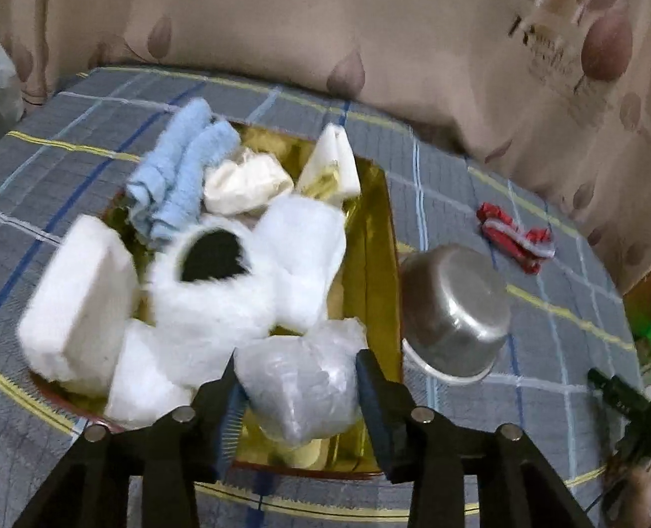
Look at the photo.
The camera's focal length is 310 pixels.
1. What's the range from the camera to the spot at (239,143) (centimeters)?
22.3
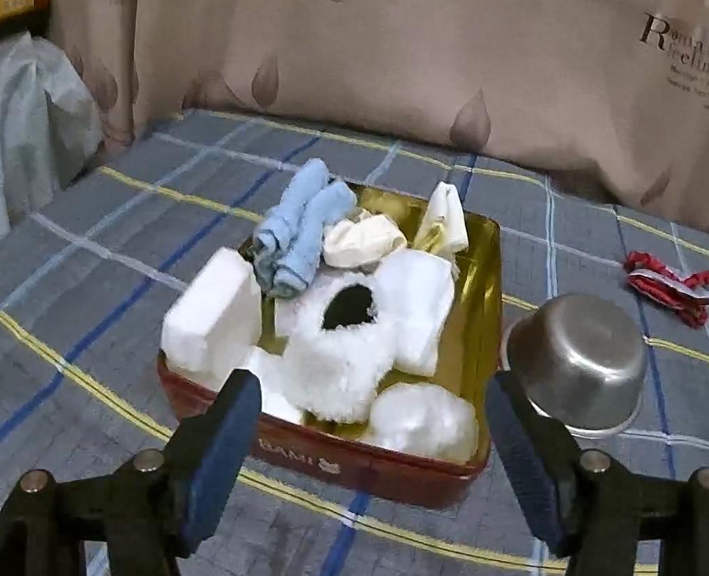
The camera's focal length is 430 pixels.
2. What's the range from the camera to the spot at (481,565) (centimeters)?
18.0
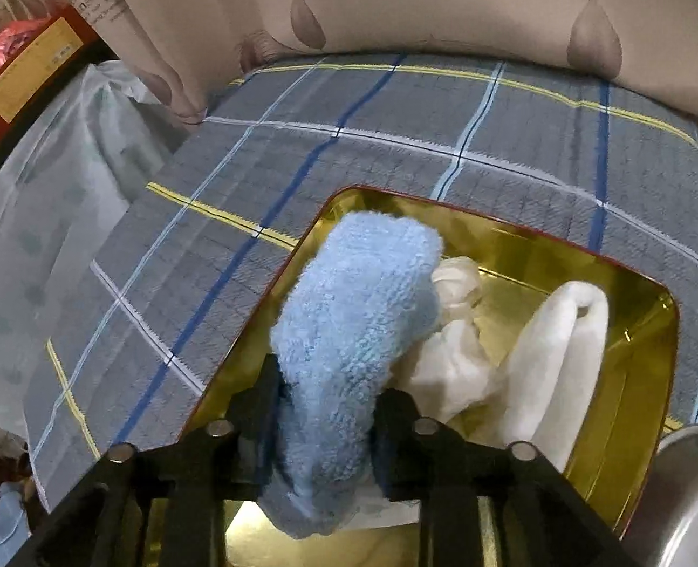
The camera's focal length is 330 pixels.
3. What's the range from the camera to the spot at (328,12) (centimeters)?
25.1
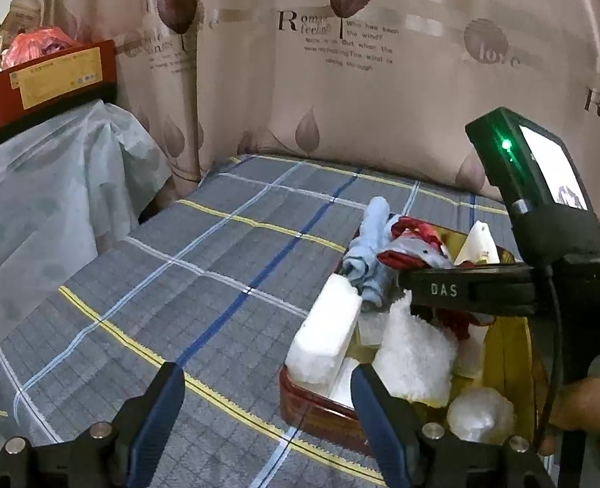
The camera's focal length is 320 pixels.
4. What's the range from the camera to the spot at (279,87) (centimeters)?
54.5
